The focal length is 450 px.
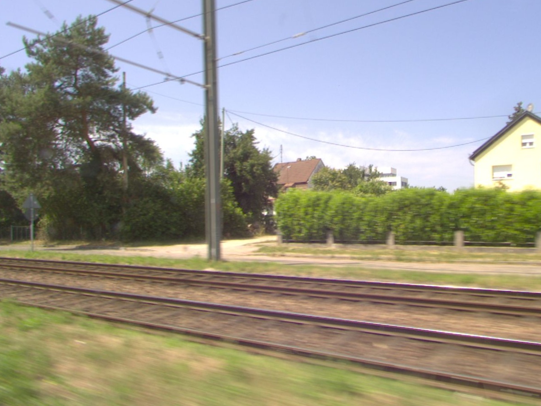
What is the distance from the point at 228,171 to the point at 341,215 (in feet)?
85.3

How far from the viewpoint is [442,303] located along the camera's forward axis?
24.8 ft

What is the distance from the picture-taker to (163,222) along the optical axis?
32793 mm

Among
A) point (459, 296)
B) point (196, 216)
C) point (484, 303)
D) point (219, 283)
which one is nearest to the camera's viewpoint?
point (484, 303)

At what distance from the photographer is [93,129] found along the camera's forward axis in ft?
101

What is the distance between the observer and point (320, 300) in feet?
29.0

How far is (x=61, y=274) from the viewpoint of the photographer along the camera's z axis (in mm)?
14162

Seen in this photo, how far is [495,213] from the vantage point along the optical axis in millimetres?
16914

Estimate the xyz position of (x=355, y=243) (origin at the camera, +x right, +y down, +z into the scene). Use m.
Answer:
(4.08, 1.85, 21.09)

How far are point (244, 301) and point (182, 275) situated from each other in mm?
5493

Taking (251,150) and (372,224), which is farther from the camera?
(251,150)

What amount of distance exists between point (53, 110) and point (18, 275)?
56.9ft

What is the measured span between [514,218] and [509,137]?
97.5 ft

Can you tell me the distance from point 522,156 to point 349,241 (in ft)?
95.5

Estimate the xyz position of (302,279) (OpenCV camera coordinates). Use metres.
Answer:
(0.82, 1.86, 11.27)

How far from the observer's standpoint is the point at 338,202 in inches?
835

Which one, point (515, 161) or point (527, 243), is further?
point (515, 161)

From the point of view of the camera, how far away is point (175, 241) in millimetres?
32751

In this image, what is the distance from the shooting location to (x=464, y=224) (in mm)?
17648

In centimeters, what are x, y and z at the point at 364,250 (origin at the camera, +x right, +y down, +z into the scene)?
(434, 211, 2034)

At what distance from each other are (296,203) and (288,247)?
228 cm

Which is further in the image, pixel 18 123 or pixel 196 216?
pixel 196 216

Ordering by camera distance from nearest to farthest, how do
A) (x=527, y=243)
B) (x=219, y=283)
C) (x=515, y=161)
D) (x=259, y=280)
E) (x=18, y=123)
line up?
(x=219, y=283) < (x=259, y=280) < (x=527, y=243) < (x=18, y=123) < (x=515, y=161)
